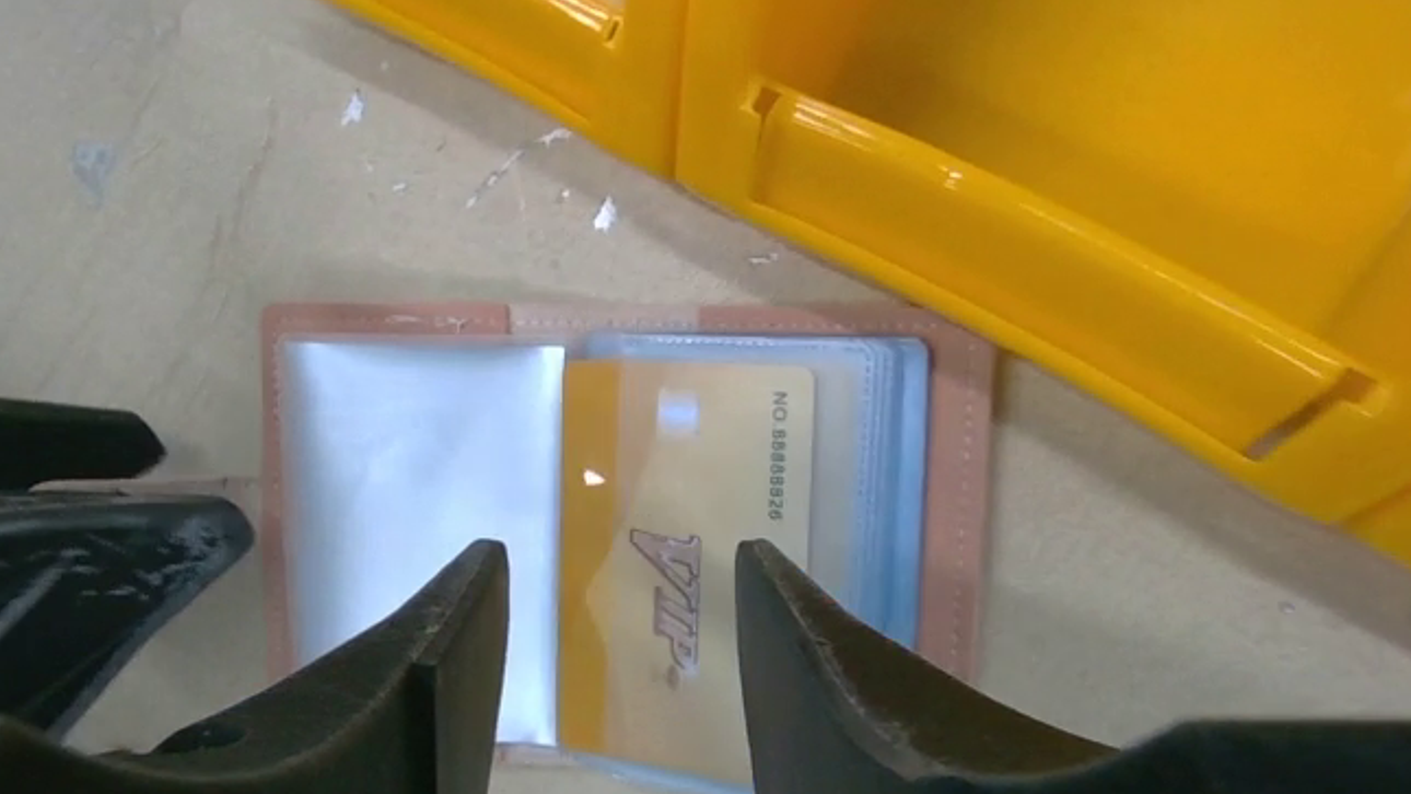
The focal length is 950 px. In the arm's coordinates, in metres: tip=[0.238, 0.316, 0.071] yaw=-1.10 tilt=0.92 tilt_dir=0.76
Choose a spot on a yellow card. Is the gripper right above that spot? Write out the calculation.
Yellow card: at (685, 434)
Spot straight below the gripper: (698, 531)
Gap right in the image ≈ -0.003 m
Gap up in the image ≈ 0.019 m
Image right, in the arm's axes = (cos(yaw), sin(yaw)) = (cos(-1.10), sin(-1.10)) = (0.454, -0.891)
Image up, in the arm's axes = (-sin(yaw), cos(yaw)) = (0.891, 0.454)
Move = gap right · image right + gap up · image up = -0.003 · (0.454, -0.891) + 0.019 · (0.891, 0.454) = (0.016, 0.011) m
New position = tip + move = (0.238, 0.316) + (0.016, 0.011) = (0.254, 0.327) m
Length of the move = √(0.016² + 0.011²) = 0.019 m
Lined up (within 0.02 m)? 0.019 < 0.02, so yes
